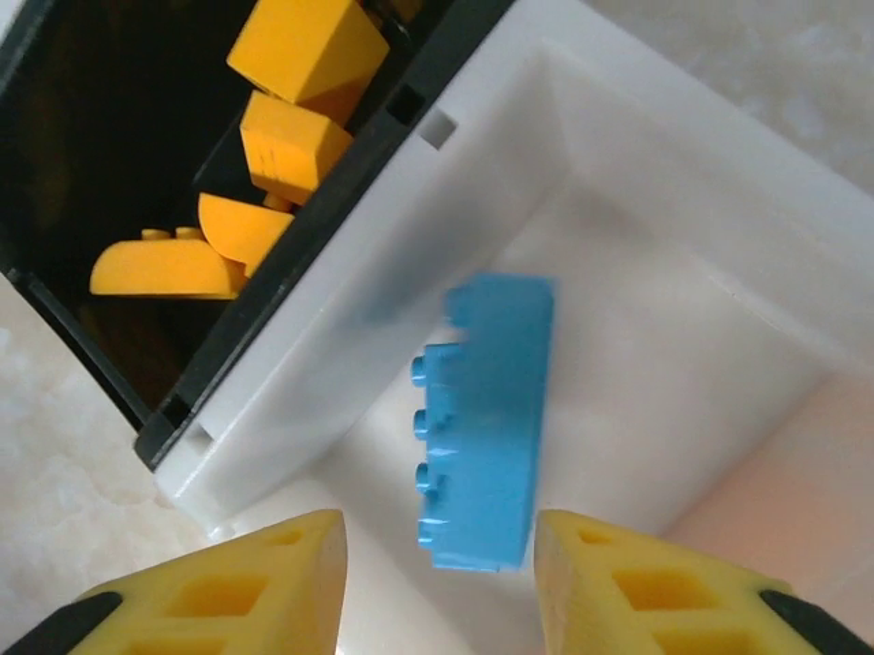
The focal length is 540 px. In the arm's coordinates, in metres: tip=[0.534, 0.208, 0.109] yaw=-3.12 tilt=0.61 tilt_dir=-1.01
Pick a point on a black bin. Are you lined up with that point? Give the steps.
Black bin: at (70, 164)
Going straight down, the gripper lands at: (510, 473)
Gap right in the picture: about -0.148 m
Gap up in the picture: about 0.099 m
Picture right, in the arm's axes = (cos(yaw), sin(yaw)) = (cos(-3.12), sin(-3.12)) = (-1.000, -0.022)
Picture up, in the arm's axes = (-sin(yaw), cos(yaw)) = (0.022, -1.000)
Move = gap right * picture right + gap up * picture up = -0.148 * (-1.000, -0.022) + 0.099 * (0.022, -1.000) = (0.150, -0.096) m
Target = tip + move = (0.534, 0.208) + (0.150, -0.096) = (0.684, 0.112) m
Length of the move = sqrt(0.150^2 + (-0.096)^2) = 0.178 m
Lined up (within 0.02 m)? 0.178 >= 0.02, so no
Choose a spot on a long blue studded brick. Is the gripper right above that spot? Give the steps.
Long blue studded brick: at (485, 410)
Going straight down, the gripper lands at: (510, 473)
Gap right in the picture: about -0.007 m
Gap up in the picture: about 0.017 m
Picture right, in the arm's axes = (cos(yaw), sin(yaw)) = (cos(-3.12), sin(-3.12)) = (-1.000, -0.022)
Picture up, in the arm's axes = (-sin(yaw), cos(yaw)) = (0.022, -1.000)
Move = gap right * picture right + gap up * picture up = -0.007 * (-1.000, -0.022) + 0.017 * (0.022, -1.000) = (0.007, -0.017) m
Target = tip + move = (0.534, 0.208) + (0.007, -0.017) = (0.541, 0.191) m
Length of the move = sqrt(0.007^2 + (-0.017)^2) = 0.018 m
Lined up (within 0.02 m)? 0.018 < 0.02, so yes
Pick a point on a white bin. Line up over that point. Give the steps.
White bin: at (656, 179)
Going straight down, the gripper lands at: (510, 473)
Gap right in the picture: about 0.039 m
Gap up in the picture: about 0.071 m
Picture right, in the arm's axes = (cos(yaw), sin(yaw)) = (cos(-3.12), sin(-3.12)) = (-1.000, -0.022)
Picture up, in the arm's axes = (-sin(yaw), cos(yaw)) = (0.022, -1.000)
Move = gap right * picture right + gap up * picture up = 0.039 * (-1.000, -0.022) + 0.071 * (0.022, -1.000) = (-0.037, -0.072) m
Target = tip + move = (0.534, 0.208) + (-0.037, -0.072) = (0.497, 0.136) m
Length of the move = sqrt((-0.037)^2 + (-0.072)^2) = 0.081 m
Lined up before the move (within 0.02 m)? 0.081 >= 0.02, so no
